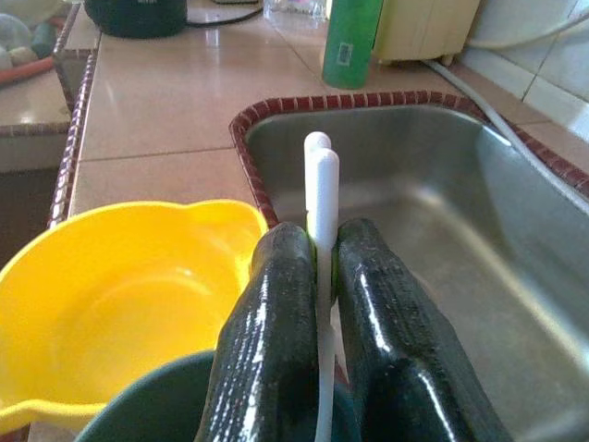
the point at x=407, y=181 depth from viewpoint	55.1 centimeters
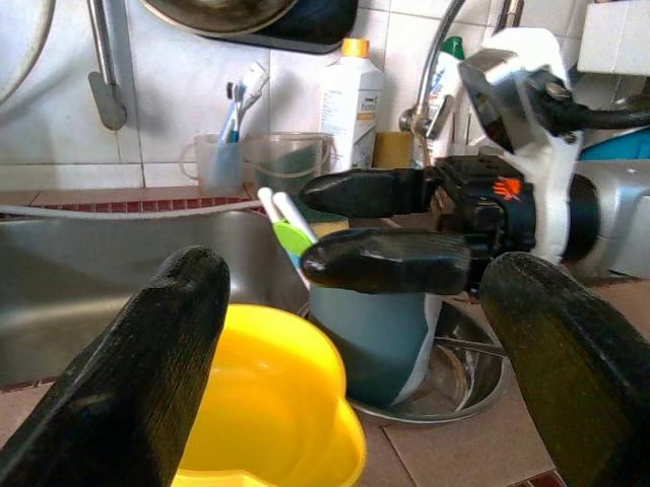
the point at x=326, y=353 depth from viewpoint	22.0 centimeters
